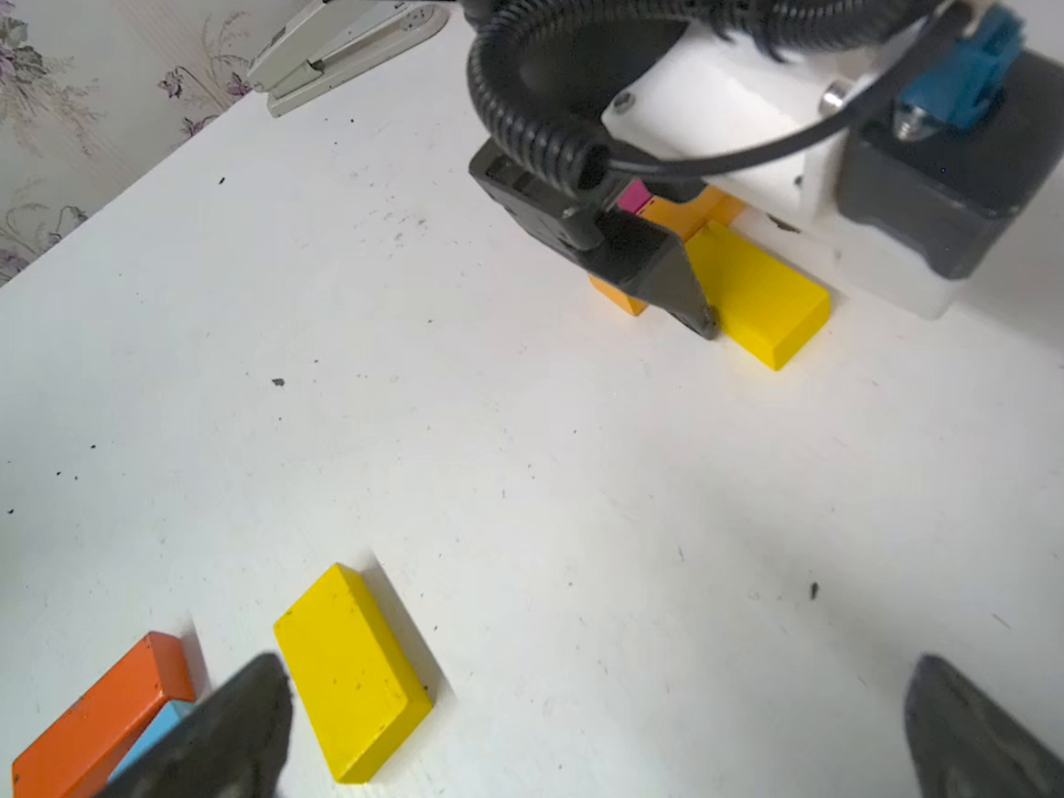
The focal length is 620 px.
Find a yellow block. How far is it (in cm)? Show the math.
Location: (356, 682)
Opposite edges: (302, 596), (391, 754)
Size in the image = √((391 - 302)² + (754 - 596)²) = 181 px
Actual size ≈ 6.0 cm
Depth = focal length · actual size / size in the image = 620 · 6.0 / 181 = 20.6 cm
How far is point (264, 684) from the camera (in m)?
0.09
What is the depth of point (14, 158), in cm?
49.5
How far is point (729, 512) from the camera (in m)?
0.20
